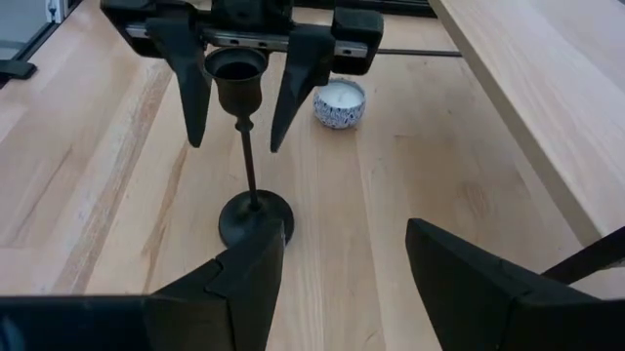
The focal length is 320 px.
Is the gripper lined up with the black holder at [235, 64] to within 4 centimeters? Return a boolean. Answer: False
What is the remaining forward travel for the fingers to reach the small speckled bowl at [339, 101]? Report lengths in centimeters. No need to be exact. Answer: Along where the gripper points, the separation between its tips and the small speckled bowl at [339, 101] is 27 centimeters.
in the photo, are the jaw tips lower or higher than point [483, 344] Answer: The jaw tips are higher in the photo.
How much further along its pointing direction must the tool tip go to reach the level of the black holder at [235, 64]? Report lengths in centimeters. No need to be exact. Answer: The approach-axis offset between the TCP and the black holder at [235, 64] is 8 centimeters.
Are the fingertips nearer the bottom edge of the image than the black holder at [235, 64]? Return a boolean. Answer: True.
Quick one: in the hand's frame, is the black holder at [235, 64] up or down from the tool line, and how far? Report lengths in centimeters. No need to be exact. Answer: For the arm to point straight at the black holder at [235, 64], its up/down shift in the tool frame is 5 centimeters up.
